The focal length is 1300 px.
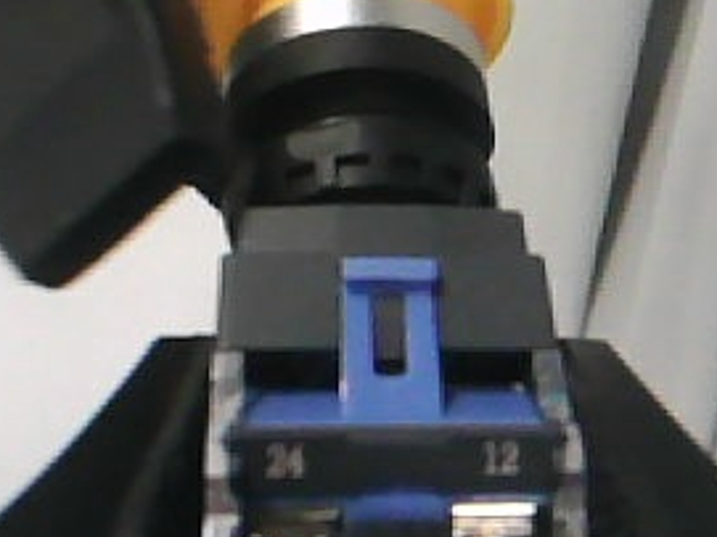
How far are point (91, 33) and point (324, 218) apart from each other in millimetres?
32

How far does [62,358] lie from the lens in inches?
33.40

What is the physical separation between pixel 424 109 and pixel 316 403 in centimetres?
4.4

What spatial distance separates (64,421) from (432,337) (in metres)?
0.721

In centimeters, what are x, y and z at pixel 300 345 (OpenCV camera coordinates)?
(-0.5, 0.6, 10.5)

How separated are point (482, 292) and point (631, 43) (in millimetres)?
633

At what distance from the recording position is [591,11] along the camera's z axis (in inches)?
28.20

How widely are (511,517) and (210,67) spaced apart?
0.200 feet

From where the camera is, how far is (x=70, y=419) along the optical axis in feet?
2.630

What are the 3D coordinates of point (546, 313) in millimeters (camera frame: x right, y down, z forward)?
(16, 4, 110)

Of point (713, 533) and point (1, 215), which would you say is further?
point (1, 215)

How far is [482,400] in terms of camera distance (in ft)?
0.334

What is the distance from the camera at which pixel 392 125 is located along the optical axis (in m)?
0.131

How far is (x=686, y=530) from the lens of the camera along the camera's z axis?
85 millimetres

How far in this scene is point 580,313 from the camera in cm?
81.2

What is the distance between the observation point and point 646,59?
0.733 meters

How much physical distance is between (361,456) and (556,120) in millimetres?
687

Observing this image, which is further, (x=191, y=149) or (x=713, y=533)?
(x=191, y=149)

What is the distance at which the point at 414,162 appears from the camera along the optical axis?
129 mm

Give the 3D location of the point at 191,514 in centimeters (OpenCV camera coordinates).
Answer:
(-1.2, 1.8, 9.8)
